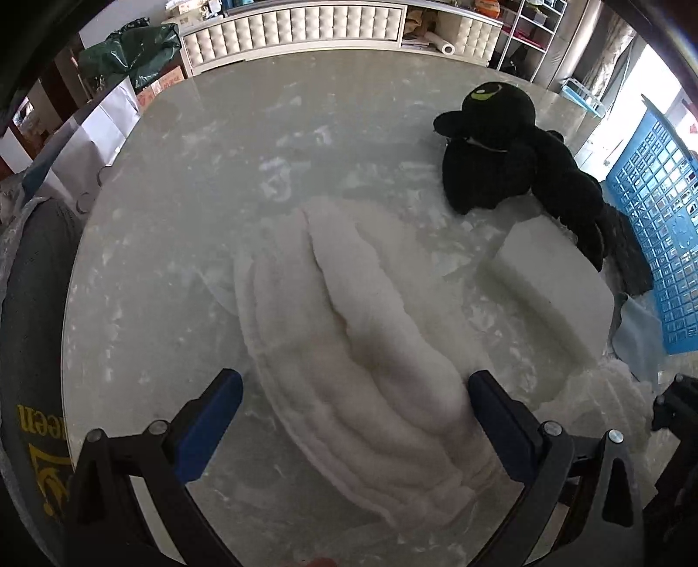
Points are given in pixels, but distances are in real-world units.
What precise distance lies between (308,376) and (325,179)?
0.365ft

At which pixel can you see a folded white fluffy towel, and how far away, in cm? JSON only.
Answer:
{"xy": [349, 322], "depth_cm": 10.7}

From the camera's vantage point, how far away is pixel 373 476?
9.0 cm

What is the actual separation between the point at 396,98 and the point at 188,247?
0.204 metres

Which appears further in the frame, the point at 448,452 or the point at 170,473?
the point at 448,452

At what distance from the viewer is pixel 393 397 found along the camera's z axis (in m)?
0.099

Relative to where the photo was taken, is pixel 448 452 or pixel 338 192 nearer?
pixel 448 452

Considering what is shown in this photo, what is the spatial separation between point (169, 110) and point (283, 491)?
34.8 centimetres

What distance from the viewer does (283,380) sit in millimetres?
106

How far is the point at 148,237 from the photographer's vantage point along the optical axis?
0.435ft

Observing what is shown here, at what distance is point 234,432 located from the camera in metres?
0.101

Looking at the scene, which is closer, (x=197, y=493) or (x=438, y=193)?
(x=197, y=493)

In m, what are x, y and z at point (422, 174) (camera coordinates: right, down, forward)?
(0.044, -0.075, 0.154)

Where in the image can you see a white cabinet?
[305, 31]

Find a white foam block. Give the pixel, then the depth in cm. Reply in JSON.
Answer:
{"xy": [549, 279], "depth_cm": 11.9}

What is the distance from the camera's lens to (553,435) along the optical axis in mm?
54

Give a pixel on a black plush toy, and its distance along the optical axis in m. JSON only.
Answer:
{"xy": [501, 148], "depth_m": 0.137}

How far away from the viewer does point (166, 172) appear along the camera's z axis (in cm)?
15.2

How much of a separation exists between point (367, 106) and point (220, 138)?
0.120 m

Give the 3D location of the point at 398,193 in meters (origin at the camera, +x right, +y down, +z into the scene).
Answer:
(0.027, -0.057, 0.147)

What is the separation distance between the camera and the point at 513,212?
148mm

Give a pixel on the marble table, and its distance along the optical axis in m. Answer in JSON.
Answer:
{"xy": [183, 209], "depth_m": 0.140}
